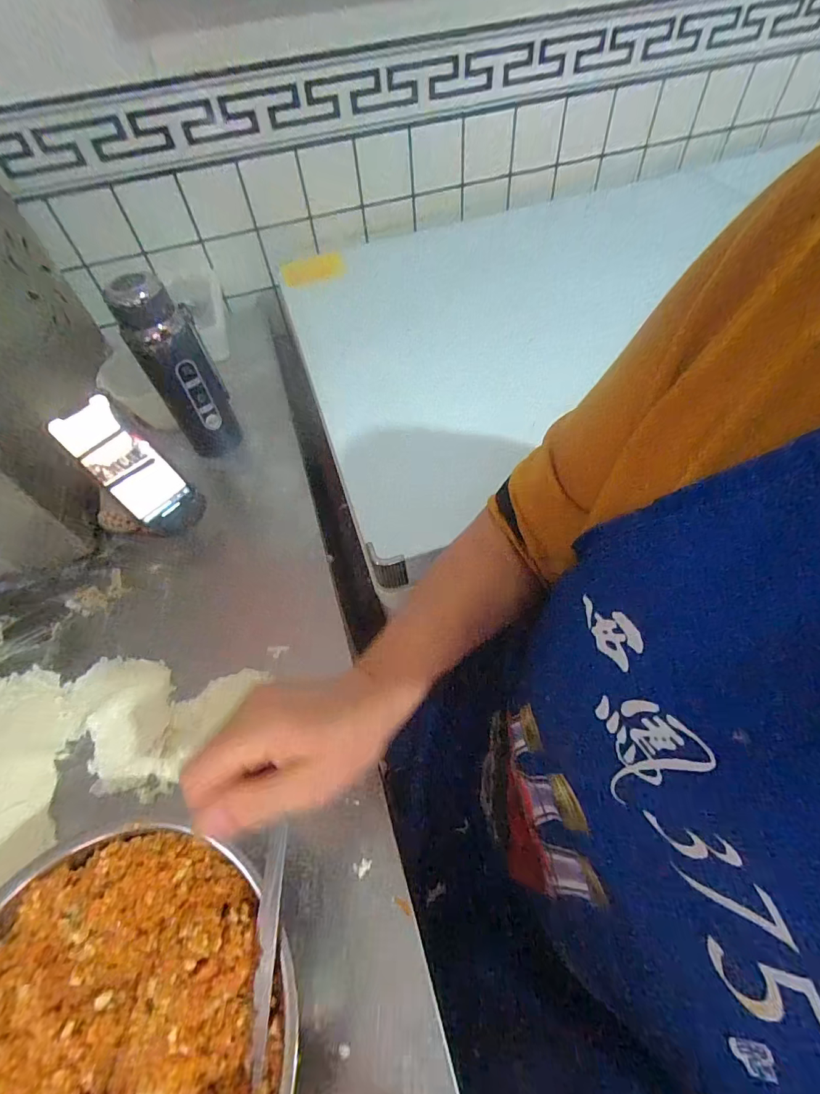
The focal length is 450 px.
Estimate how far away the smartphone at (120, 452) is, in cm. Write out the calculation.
Opposite edges: (76, 411), (181, 522)
Physical size across the view ≈ 17.1 cm
Apparent size = √((181 − 76)² + (522 − 411)²) = 153 px
Depth = focal length × physical size / apparent size = 450 × 17.1 / 153 = 50.3 cm
